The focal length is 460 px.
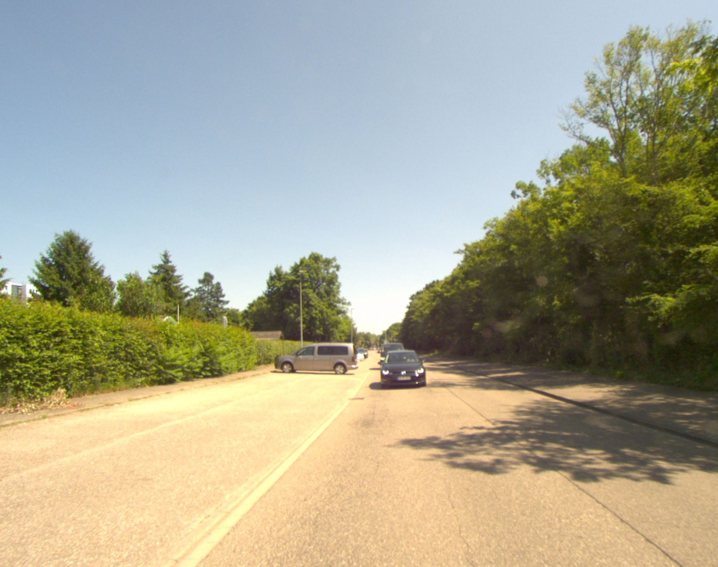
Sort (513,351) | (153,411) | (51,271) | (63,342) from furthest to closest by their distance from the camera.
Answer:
(51,271) > (513,351) > (63,342) > (153,411)

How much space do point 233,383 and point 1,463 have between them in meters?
13.6

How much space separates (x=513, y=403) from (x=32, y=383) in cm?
1217

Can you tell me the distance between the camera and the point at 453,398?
13799mm

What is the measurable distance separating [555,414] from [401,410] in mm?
3793

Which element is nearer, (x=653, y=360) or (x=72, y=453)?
(x=72, y=453)

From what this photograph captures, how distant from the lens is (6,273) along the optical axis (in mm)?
31495

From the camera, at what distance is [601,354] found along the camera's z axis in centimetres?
2243

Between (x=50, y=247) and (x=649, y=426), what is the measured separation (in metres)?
51.8

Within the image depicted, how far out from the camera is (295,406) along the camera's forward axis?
1283cm

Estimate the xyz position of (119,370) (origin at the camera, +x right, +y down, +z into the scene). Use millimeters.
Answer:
(-7485, 2789, 14727)

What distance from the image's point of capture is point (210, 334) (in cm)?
2180

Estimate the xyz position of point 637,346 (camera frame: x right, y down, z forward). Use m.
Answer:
(13.12, 2.93, 20.63)

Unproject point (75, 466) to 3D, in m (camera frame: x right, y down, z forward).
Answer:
(-3.96, 2.57, 6.41)

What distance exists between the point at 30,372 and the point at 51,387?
33.9 inches

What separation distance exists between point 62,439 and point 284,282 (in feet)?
193

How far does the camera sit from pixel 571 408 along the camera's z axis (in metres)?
11.7

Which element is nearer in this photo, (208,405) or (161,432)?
(161,432)

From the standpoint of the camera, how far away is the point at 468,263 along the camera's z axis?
63381 mm

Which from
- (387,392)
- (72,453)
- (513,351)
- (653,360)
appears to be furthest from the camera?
(513,351)

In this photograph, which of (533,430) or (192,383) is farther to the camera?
(192,383)

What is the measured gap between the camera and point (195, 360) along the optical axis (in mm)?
19664

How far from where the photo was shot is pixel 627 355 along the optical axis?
2095 centimetres
